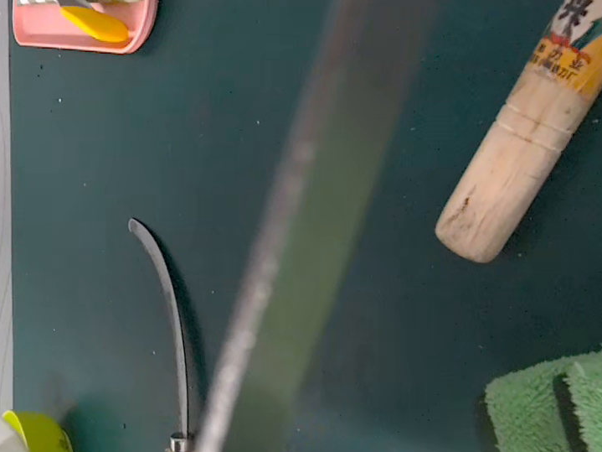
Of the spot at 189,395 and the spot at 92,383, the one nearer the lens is the spot at 189,395.
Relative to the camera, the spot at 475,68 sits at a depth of 244 mm.
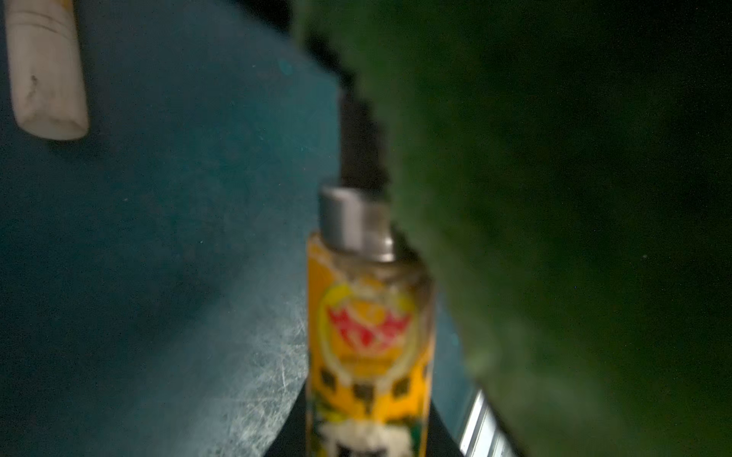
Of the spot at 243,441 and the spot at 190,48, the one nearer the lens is the spot at 243,441.
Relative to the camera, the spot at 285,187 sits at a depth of 190 mm.
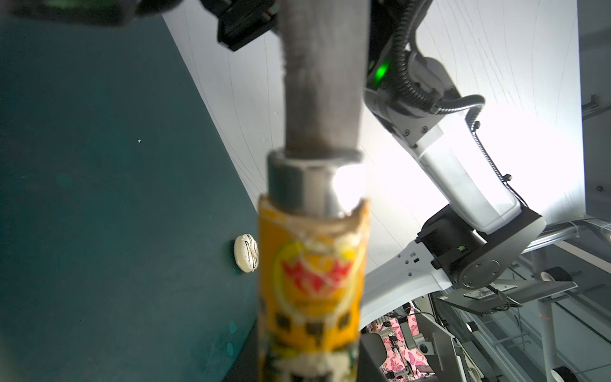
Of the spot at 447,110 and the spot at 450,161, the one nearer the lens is the spot at 447,110.
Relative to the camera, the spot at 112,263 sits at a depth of 203 mm.
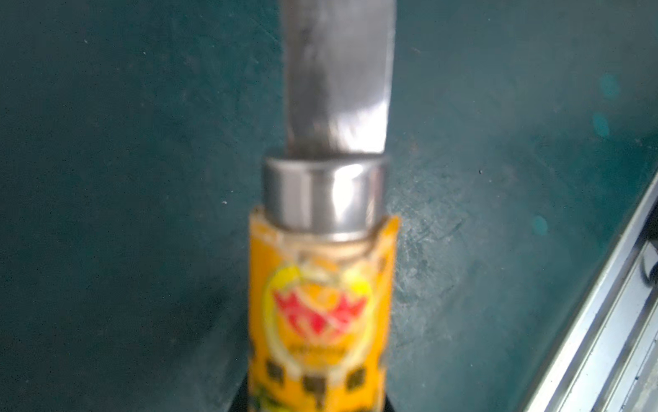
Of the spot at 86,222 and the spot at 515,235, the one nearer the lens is the spot at 86,222.
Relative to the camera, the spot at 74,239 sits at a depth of 109 mm.
